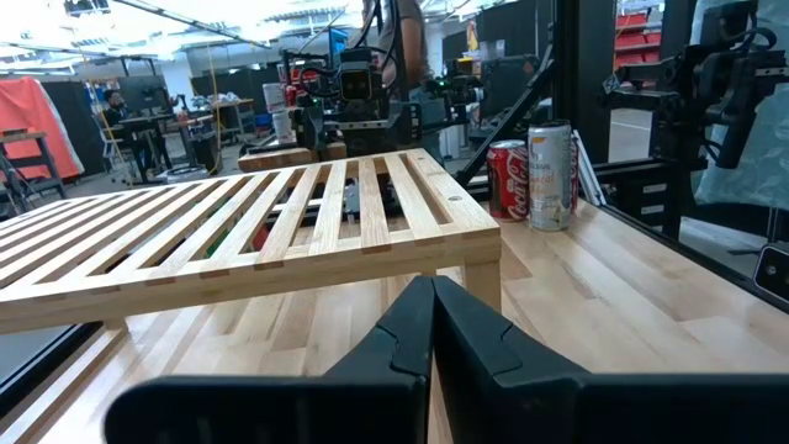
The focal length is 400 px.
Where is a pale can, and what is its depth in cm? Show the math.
Position in the image: (551, 153)
Opposite edges: (553, 121), (553, 230)
Size in pixels = 230 − 121 = 109 px
Physical size ≈ 15.9 cm
Distance from the camera = focal length × physical size ÷ size in pixels = 400 × 15.9 ÷ 109 = 58.3 cm
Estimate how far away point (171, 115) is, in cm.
489.4
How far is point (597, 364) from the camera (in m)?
0.34
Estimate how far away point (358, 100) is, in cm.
57.4
